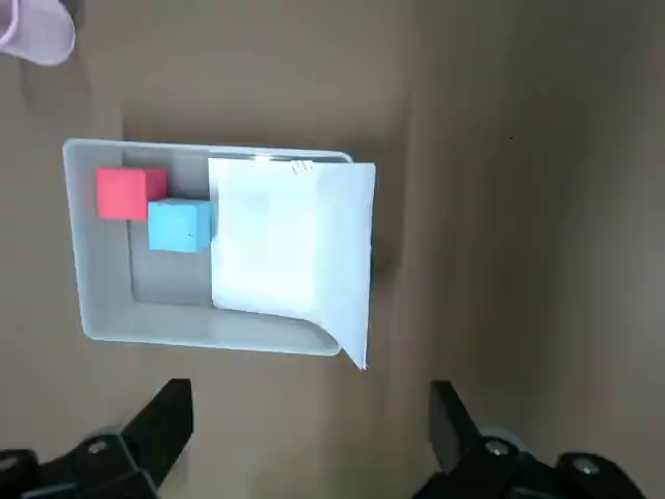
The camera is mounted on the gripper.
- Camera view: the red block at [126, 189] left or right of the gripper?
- Left, judging by the image.
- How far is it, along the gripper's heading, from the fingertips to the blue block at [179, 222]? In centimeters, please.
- The blue block at [179, 222] is 34.4 cm ahead.
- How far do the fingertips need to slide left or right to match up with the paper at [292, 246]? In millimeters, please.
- 57 mm left.
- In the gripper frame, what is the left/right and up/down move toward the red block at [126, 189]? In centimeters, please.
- To center the red block at [126, 189] on the tool axis, the gripper moves 25.0 cm left and 8.7 cm up.
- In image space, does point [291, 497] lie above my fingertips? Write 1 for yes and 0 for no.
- 0.
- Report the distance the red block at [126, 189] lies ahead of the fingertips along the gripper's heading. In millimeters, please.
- 340 mm in the pointing direction.
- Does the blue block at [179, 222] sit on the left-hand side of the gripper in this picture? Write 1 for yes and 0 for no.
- 1
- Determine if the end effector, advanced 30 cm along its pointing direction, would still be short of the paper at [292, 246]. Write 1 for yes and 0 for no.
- 1
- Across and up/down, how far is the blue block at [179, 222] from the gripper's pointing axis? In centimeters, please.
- The gripper should go 18.8 cm left and 4.7 cm up.
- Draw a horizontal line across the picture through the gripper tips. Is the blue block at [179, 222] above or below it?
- The blue block at [179, 222] appears above the gripper tips in the picture.
